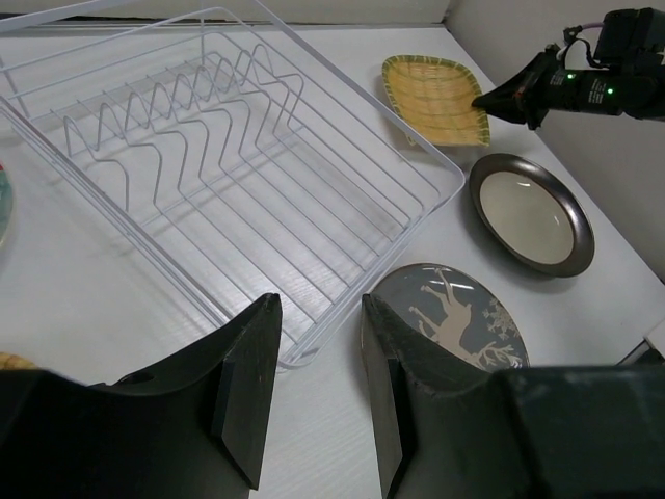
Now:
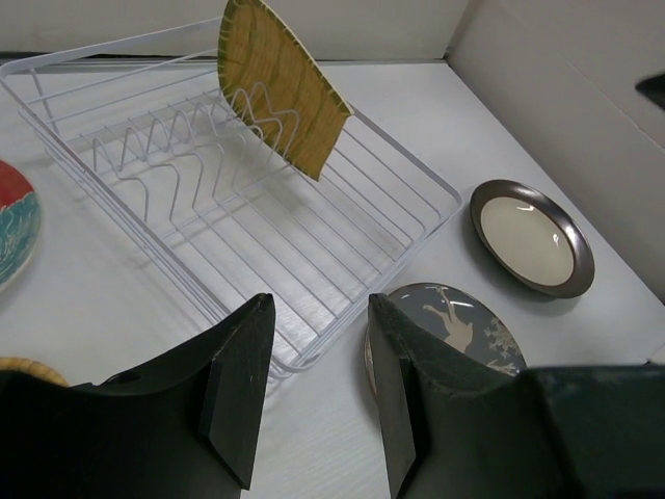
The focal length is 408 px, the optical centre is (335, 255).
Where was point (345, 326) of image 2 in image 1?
[342, 315]
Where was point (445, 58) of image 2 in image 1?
[443, 22]
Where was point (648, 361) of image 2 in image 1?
[644, 341]
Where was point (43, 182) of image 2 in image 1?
[12, 162]
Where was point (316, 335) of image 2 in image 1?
[312, 322]
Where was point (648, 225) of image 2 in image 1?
[650, 199]
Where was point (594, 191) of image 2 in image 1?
[596, 164]
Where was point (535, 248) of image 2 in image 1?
[535, 225]
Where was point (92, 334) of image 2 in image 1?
[74, 326]
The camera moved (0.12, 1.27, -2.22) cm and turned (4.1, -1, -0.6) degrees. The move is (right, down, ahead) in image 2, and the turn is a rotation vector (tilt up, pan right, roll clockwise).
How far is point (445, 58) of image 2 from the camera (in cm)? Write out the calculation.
In image 1: (443, 22)
Lens distortion: small
Corrected for the turn = (443, 22) rotated by (-4.1, 1, 0.6) degrees = (449, 59)
Shift in x = 449 - 445 = 4 px, too small to triangulate
Depth by eye: about 97.3 cm
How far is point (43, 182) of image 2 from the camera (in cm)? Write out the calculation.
In image 1: (12, 162)
Lens distortion: small
Corrected for the turn = (12, 162) rotated by (-4.1, 1, 0.6) degrees = (29, 190)
Shift in x = 29 - 43 = -14 px
Pixels from centre = 29 - 335 = -306 px
Depth = (focal length * move right - pixels from centre * move ahead) / shift = (408 * 0.12 - (-306) * (-2.22)) / (-14) = (48.96 - 679.32) / (-14) = -630.36 / (-14) = 45.0 cm
